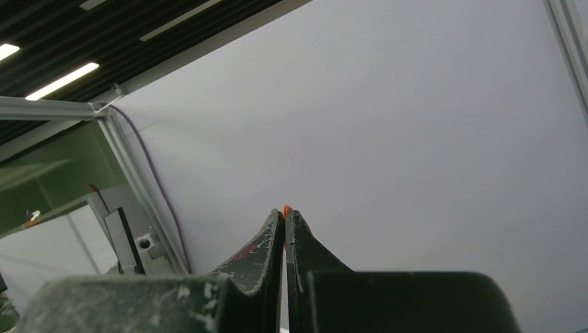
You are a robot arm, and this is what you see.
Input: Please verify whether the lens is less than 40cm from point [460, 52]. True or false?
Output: False.
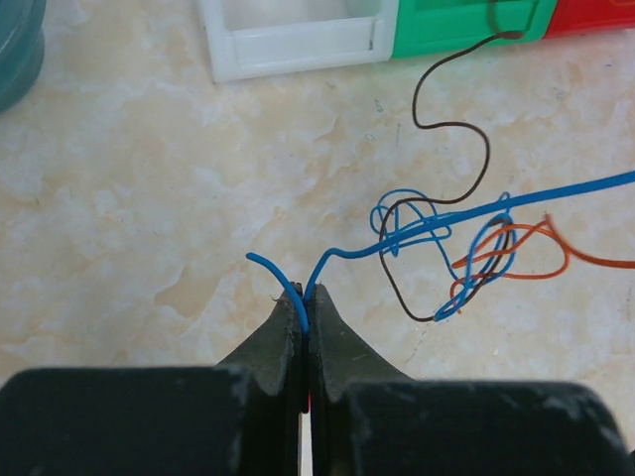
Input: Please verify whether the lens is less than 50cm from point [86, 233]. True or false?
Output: True.
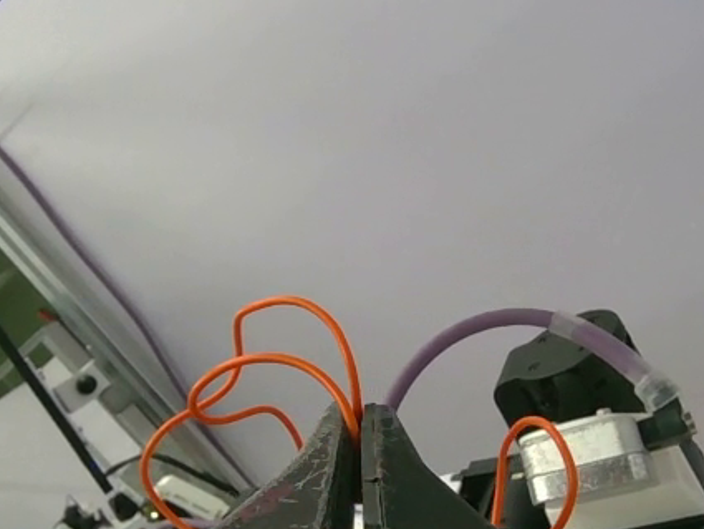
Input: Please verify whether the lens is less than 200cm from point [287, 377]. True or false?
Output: True.
